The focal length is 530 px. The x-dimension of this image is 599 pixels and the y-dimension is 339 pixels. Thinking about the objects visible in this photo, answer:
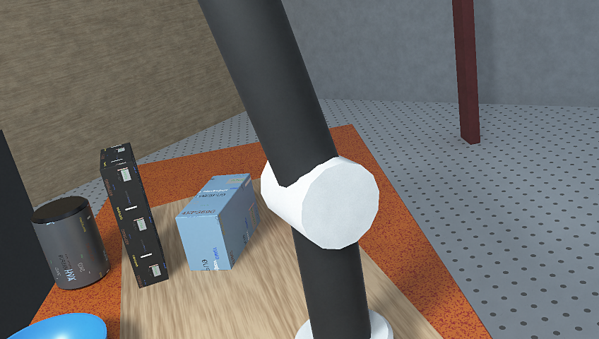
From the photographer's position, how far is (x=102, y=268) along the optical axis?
0.73 meters

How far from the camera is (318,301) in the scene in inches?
17.70

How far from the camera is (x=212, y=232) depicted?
0.68 meters

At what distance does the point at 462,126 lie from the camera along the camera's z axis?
2763 mm

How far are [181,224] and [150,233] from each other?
4.0 cm

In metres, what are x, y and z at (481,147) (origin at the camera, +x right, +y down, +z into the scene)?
(0.903, -0.107, 2.645)

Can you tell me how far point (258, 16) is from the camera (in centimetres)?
34.9

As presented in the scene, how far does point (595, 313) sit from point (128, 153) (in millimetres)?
1339

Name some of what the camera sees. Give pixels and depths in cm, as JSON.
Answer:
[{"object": "box", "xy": [133, 214], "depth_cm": 65.9}, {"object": "can", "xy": [71, 242], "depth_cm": 69.2}]

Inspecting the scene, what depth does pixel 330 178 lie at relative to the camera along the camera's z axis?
39.3cm

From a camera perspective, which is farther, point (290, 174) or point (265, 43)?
point (290, 174)

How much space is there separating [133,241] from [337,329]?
1.070ft

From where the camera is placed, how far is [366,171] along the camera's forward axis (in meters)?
0.41

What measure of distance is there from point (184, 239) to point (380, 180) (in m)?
0.35

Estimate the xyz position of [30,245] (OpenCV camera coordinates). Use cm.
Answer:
(-58.8, 16.6, 116.2)

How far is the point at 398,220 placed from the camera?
2.439 feet

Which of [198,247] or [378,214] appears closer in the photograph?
[198,247]

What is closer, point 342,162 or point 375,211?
point 342,162
